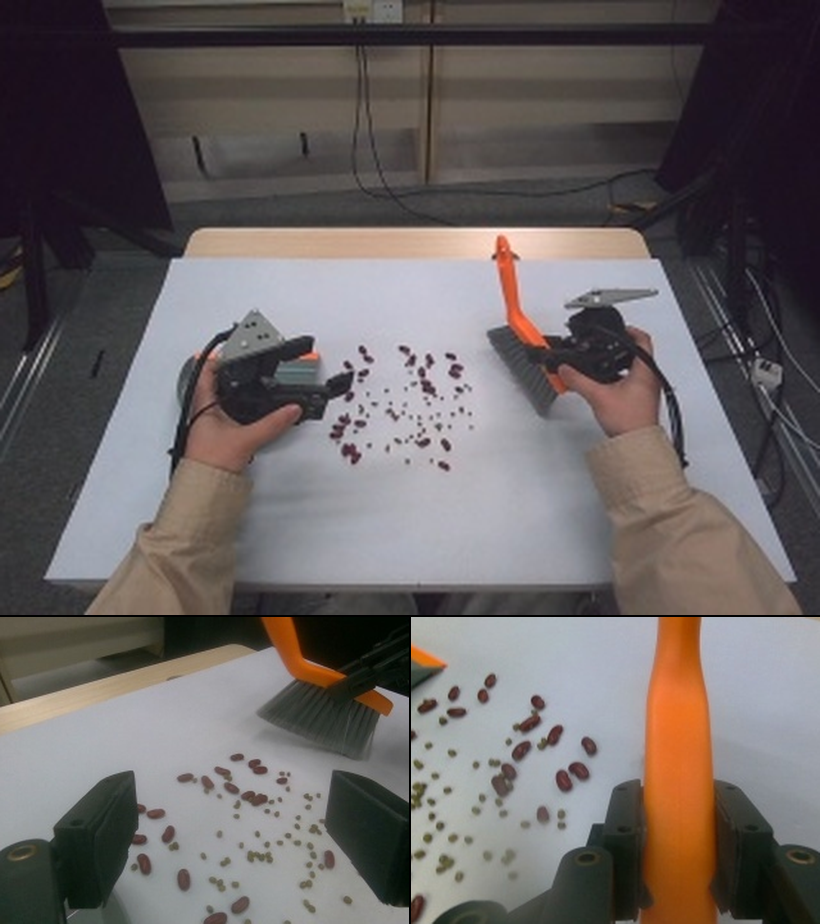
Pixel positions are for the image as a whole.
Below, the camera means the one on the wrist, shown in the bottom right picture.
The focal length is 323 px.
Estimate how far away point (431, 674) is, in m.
0.289
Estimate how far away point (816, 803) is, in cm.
17.6
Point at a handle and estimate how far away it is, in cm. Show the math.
Position in the image: (677, 794)
Opposite edges: (644, 787), (714, 787)
Span in pixels = 714 - 644 = 70 px
True span ≈ 2.0 cm
Depth = focal length × true span / span in pixels = 323 × 2.0 / 70 = 9.2 cm
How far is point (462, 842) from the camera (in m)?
0.193
